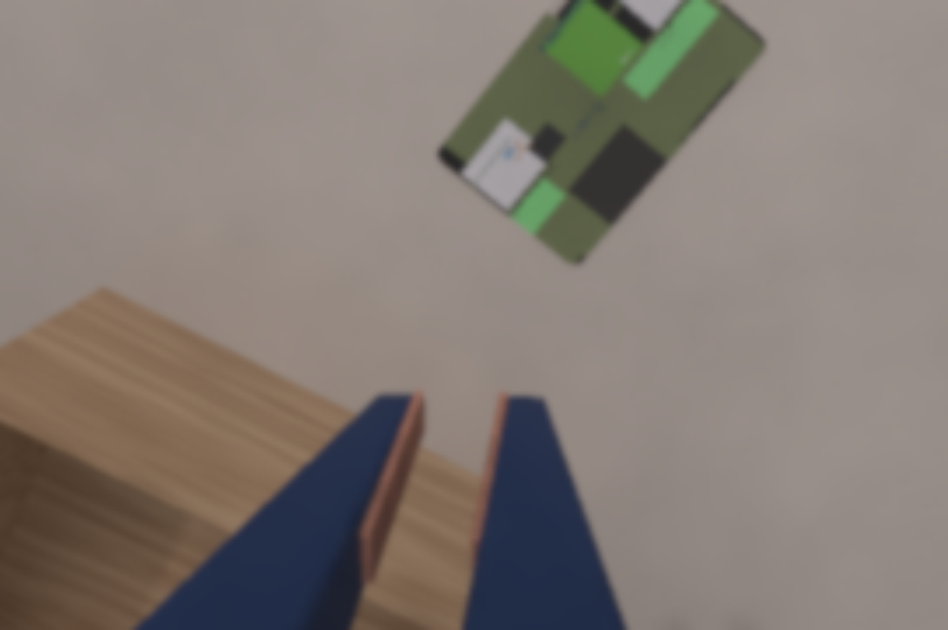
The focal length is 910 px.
- fingertip move to the card near column 599, row 92 (inches; count right and down and forward as positive): [1.0, -1.5, 4.7]
- in-plane offset from the tool axis to the bin near column 92, row 558 (inches; count right and down as positive): [-5.7, 4.6]
- fingertip offset to pixel column 683, row 103 (inches; positive means right and down and forward): [1.9, -1.4, 4.7]
- the bin near column 92, row 558 approach-axis distance ahead of gripper (inches): 4.6
